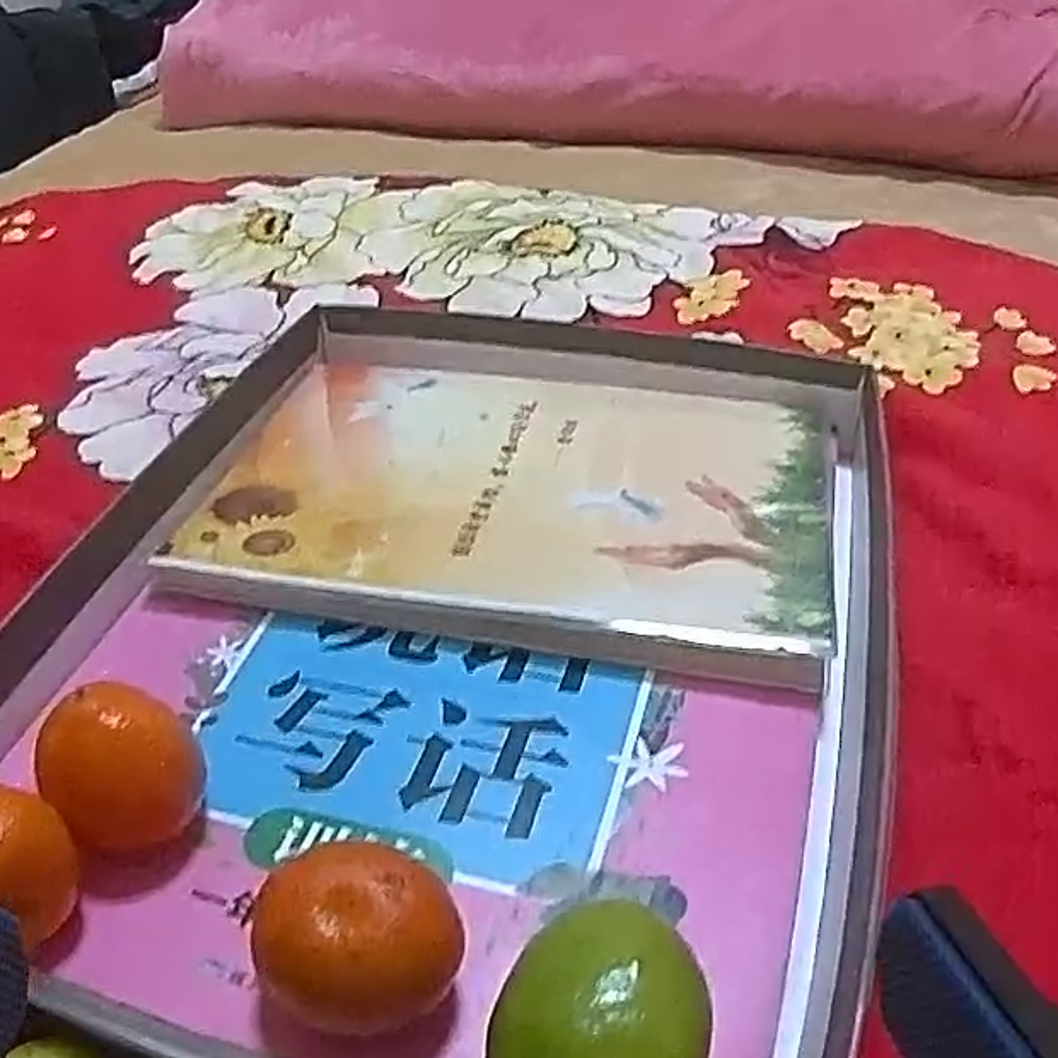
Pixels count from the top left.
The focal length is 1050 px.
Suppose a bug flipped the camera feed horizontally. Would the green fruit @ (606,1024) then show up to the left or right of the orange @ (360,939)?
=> Left
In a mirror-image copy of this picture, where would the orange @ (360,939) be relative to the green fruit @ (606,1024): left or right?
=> Right
